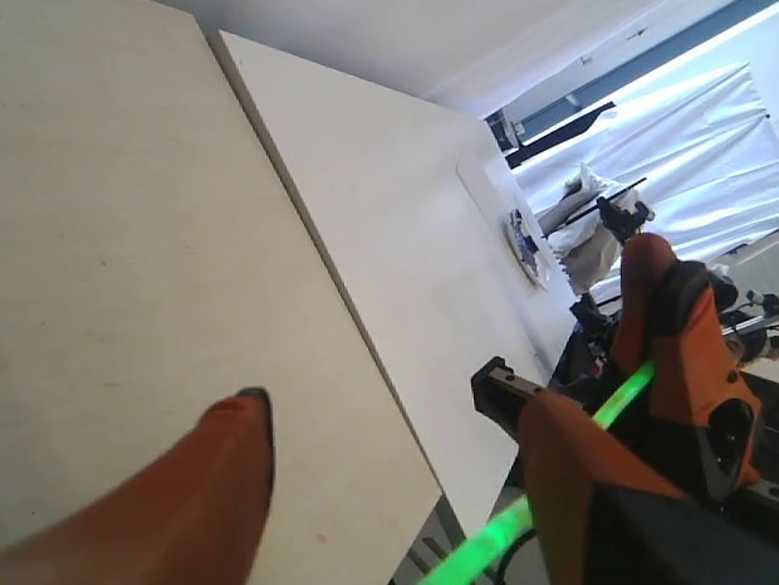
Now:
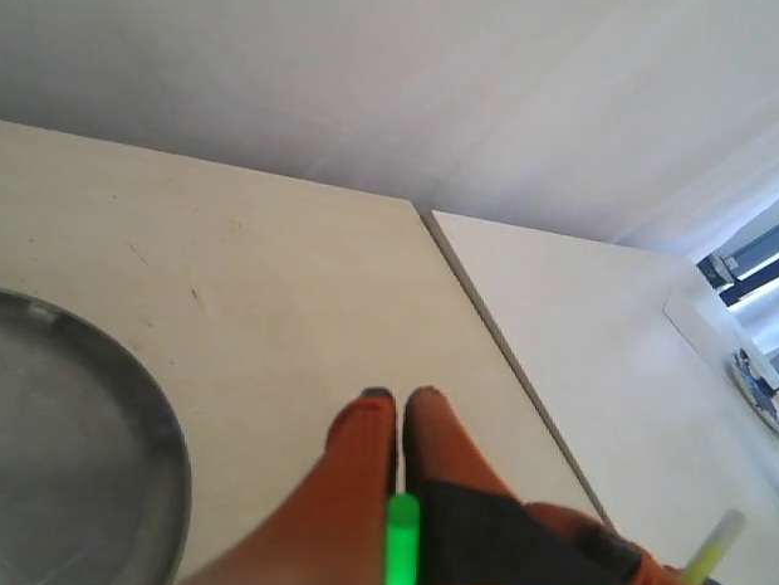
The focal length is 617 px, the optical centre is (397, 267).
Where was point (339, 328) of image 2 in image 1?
[87, 162]
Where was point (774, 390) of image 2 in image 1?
[537, 247]
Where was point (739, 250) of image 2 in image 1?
[527, 118]
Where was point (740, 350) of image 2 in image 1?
[516, 210]
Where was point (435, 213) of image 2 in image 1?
[223, 34]
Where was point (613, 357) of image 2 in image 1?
[405, 212]
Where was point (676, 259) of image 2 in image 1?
[472, 120]
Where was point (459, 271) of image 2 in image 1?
[249, 107]
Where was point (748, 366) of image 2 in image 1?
[520, 225]
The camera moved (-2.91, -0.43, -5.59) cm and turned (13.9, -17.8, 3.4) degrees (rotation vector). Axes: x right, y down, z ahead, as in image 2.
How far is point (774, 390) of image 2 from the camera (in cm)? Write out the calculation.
Same point in image 1: (537, 247)
Lens distortion: small
Without the rotation = (537, 247) rotated by (-13.9, 17.8, -3.4) degrees = (772, 391)
Parallax in x = 772 - 774 = -2 px, too small to triangulate
Depth ≈ 183.6 cm
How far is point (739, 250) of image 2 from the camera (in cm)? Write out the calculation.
Same point in image 1: (527, 118)
Lens distortion: small
Without the rotation = (527, 118) rotated by (-13.9, 17.8, -3.4) degrees = (736, 249)
Parallax in x = 736 - 739 = -3 px, too small to triangulate
Depth ≈ 464.2 cm
